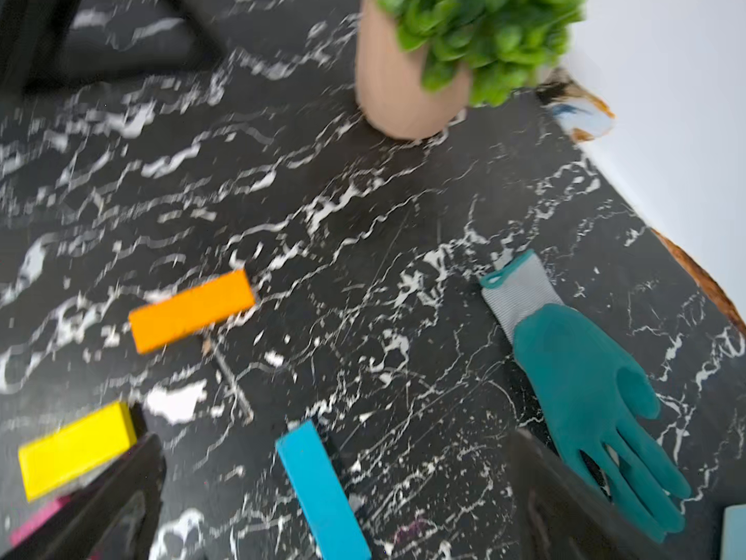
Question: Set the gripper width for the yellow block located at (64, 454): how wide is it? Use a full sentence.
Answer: The yellow block located at (64, 454) has a width of 3.0 cm.

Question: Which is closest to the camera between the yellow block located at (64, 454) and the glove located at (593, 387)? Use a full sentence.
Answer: The yellow block located at (64, 454) and the glove located at (593, 387) differ in depth, and the closer of them is the yellow block.

